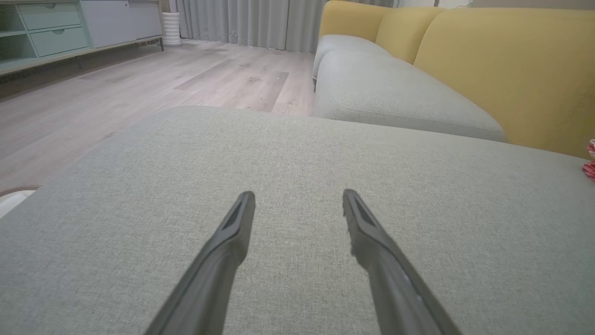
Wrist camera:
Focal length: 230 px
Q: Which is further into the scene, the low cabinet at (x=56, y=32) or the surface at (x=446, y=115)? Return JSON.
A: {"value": "low cabinet at (x=56, y=32)"}
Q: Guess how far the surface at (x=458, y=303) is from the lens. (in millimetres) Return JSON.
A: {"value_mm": 179}
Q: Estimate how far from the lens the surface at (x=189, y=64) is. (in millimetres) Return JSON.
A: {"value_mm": 2139}
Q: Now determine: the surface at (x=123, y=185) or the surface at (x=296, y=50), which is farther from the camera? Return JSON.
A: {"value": "surface at (x=296, y=50)"}
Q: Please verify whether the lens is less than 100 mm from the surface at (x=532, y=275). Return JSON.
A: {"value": false}
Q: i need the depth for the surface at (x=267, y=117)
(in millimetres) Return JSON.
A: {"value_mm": 434}
